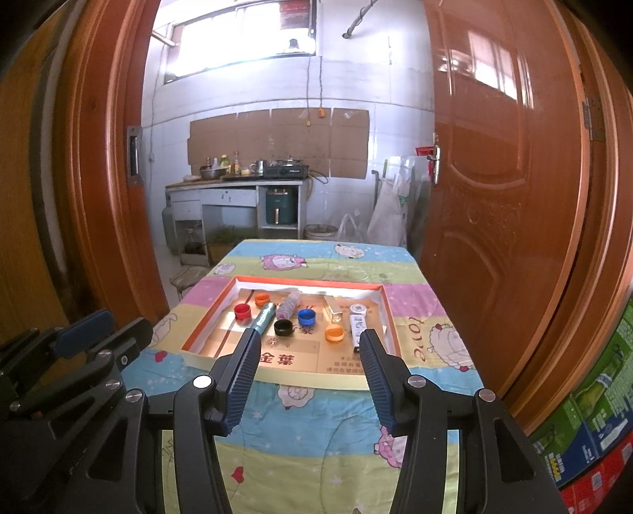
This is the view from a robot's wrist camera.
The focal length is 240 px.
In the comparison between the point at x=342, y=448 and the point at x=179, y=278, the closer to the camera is the point at x=342, y=448.
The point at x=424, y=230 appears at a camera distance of 1.58 m.
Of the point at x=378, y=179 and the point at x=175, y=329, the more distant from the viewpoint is the point at x=378, y=179.
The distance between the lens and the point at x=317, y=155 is 2.05 m.
